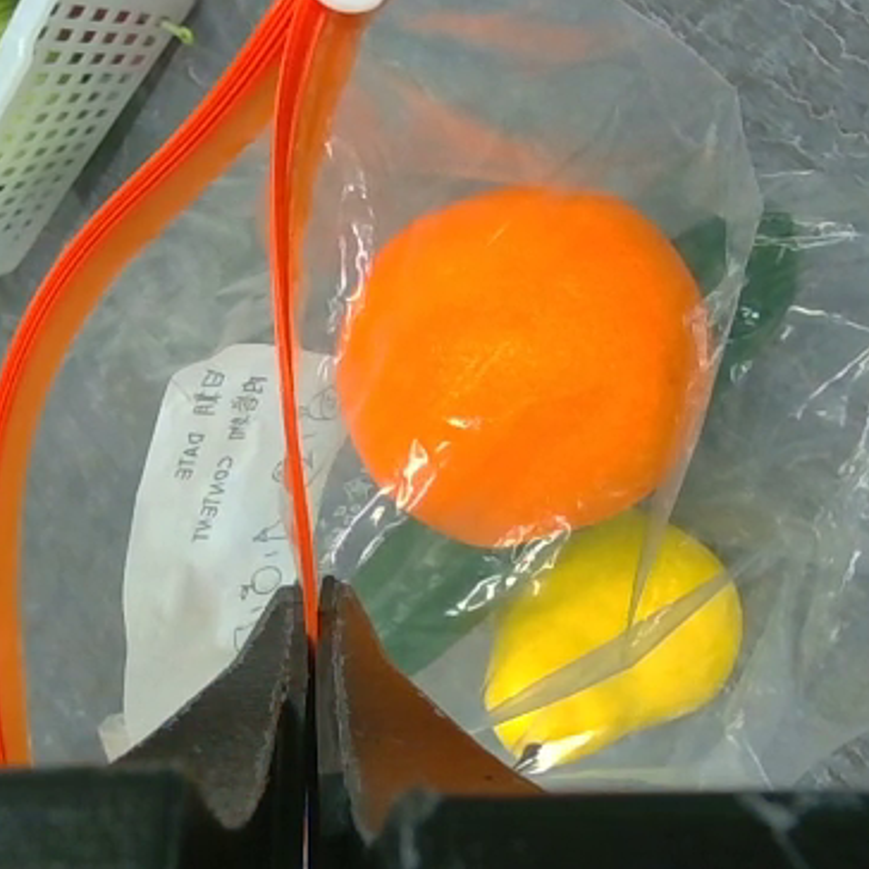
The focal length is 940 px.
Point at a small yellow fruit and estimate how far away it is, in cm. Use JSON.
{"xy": [655, 672], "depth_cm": 25.5}
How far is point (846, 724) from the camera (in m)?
0.29
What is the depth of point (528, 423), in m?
0.18
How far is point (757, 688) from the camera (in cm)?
30.5
